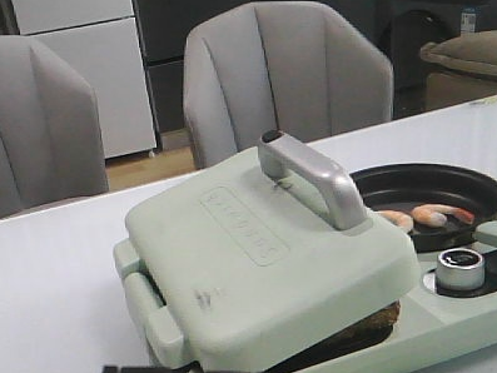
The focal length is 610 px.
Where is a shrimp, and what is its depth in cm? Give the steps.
Location: (431, 215)
Opposite edges: (412, 215), (473, 215)
Size in pixels = 473 - 412 = 61 px
Real size ~ 5.4 cm
Distance from the camera = focal length * real size / size in pixels = 610 * 5.4 / 61 = 54.0 cm
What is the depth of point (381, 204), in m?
0.63
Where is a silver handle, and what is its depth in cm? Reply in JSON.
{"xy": [281, 153], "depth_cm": 48.3}
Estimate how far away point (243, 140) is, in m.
1.42
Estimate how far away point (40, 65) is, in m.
1.64
